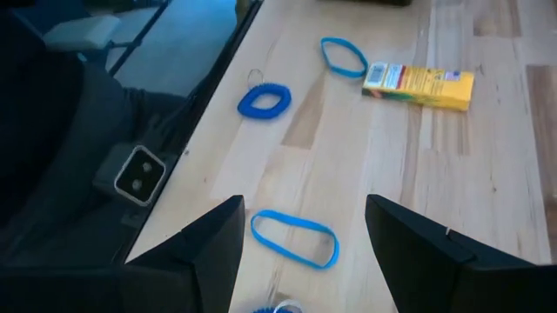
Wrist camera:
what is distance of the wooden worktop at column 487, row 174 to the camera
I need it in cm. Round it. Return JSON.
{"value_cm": 23}
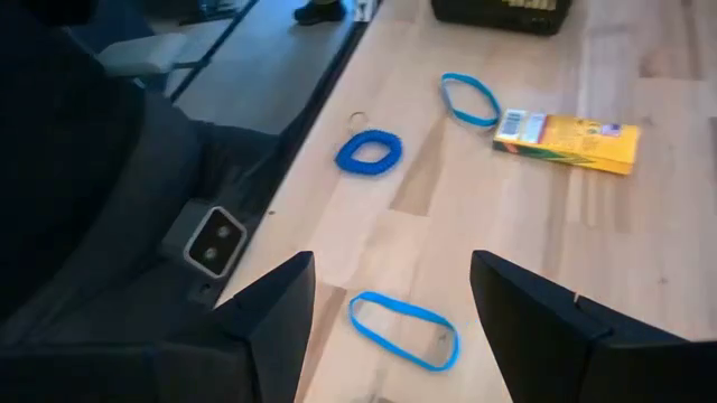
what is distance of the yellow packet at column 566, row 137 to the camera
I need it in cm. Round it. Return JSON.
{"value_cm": 27}
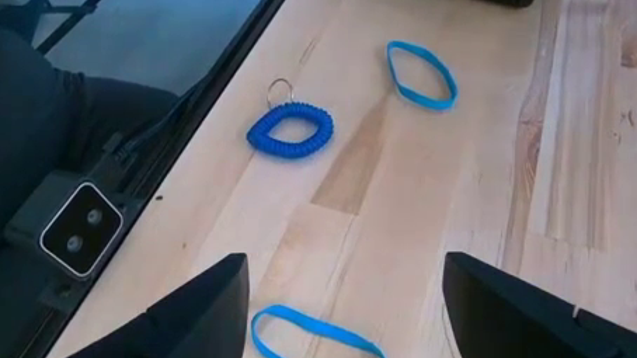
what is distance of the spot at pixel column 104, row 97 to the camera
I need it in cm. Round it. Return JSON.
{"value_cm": 65}
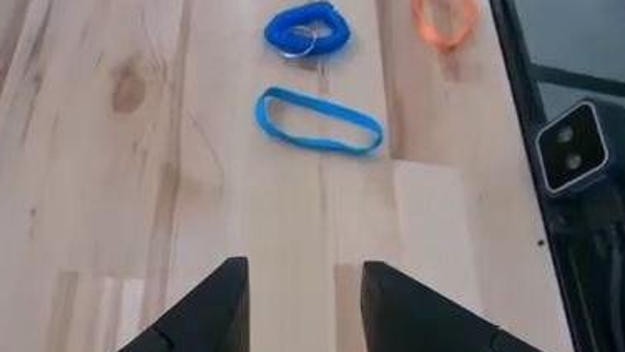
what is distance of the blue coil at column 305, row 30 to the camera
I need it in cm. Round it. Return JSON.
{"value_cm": 36}
